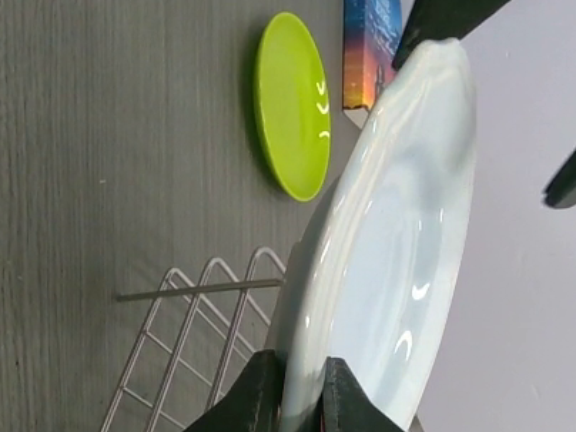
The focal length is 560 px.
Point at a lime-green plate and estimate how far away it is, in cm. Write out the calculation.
Location: (290, 81)
Edges: (285, 11), (298, 199)
Size in the image = sqrt((298 - 285)^2 + (199 - 11)^2) = 188 px
Physical size ≈ 14.9 cm
Depth = focal length * physical size / size in the image = 560 * 14.9 / 188 = 44.4 cm
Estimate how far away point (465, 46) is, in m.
0.728
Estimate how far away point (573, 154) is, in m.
0.158
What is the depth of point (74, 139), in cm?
26.1
